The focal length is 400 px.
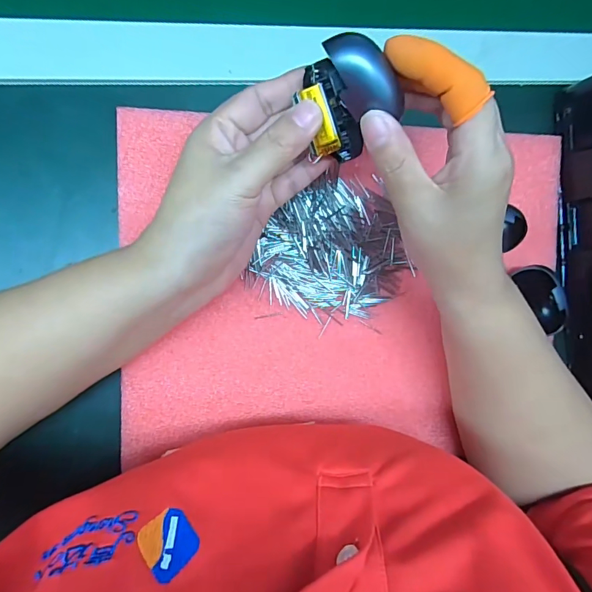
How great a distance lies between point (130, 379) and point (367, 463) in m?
0.171

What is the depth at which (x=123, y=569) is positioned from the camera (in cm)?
16.2

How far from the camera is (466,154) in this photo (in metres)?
0.203

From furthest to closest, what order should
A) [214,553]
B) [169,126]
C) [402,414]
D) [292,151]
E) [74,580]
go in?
[402,414], [169,126], [292,151], [214,553], [74,580]

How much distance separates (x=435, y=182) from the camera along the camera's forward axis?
21.8cm

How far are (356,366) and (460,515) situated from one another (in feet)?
0.429

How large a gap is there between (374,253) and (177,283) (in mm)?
158

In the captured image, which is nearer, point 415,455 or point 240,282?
point 415,455

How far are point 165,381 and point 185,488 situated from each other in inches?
3.98

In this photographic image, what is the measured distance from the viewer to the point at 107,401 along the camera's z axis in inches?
11.28

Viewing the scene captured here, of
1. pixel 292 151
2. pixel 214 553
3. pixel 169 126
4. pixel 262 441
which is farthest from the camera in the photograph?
pixel 169 126

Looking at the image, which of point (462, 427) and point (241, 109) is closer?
point (241, 109)

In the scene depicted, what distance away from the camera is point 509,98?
1.176ft

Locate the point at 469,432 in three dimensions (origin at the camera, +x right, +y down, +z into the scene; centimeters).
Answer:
(13.0, 10.3, 30.3)

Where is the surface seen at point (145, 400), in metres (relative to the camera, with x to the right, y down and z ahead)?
(-0.107, 0.075, 0.289)

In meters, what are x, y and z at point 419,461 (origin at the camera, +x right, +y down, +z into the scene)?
(0.072, 0.096, 0.235)

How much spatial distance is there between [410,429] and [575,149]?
0.269 meters

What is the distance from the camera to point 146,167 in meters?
0.282

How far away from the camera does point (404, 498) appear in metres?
0.210

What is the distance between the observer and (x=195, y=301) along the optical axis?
239 millimetres

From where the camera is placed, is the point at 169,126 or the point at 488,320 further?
the point at 169,126

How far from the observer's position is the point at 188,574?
172mm

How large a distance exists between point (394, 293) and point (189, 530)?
8.36 inches
